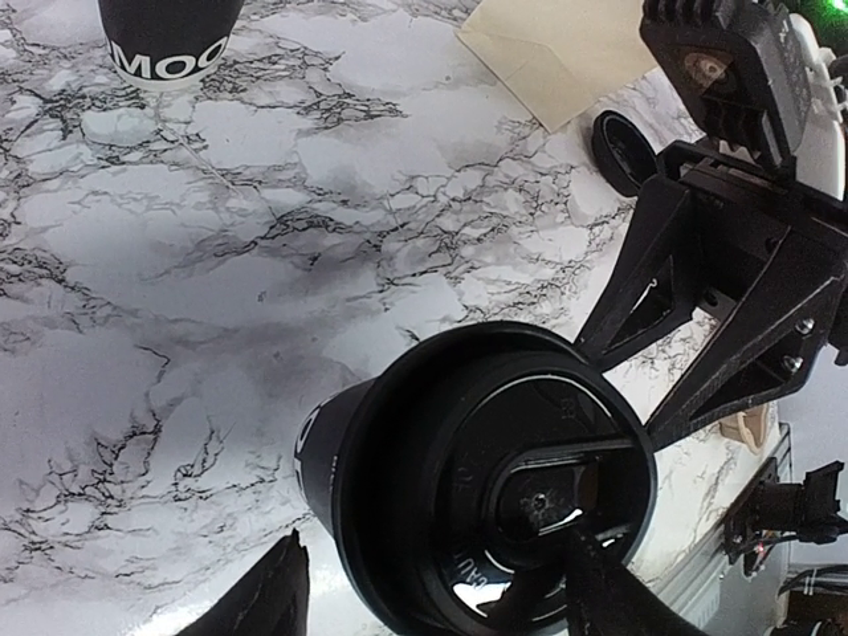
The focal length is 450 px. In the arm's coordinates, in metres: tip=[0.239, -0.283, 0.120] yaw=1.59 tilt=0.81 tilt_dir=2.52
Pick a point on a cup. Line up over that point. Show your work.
Cup: at (166, 45)
Going straight down, the gripper lands at: (436, 559)
Offset right in the image ≈ -0.088 m
Offset up in the image ≈ 0.184 m
Image right, in the arm's axes = (cos(yaw), sin(yaw)) = (cos(1.59), sin(1.59)) = (-0.019, 1.000)
Image up, in the arm's axes = (-sin(yaw), cos(yaw)) = (-1.000, -0.019)
Move = offset right · image right + offset up · image up = -0.088 · (-0.019, 1.000) + 0.184 · (-1.000, -0.019) = (-0.182, -0.091) m
New position = tip + move = (0.239, -0.283) + (-0.182, -0.091) = (0.057, -0.374) m
Distance to move = √((-0.182)² + (-0.091)²) = 0.203 m
Lined up to begin with (within 0.02 m)? 0.203 ≥ 0.02, so no
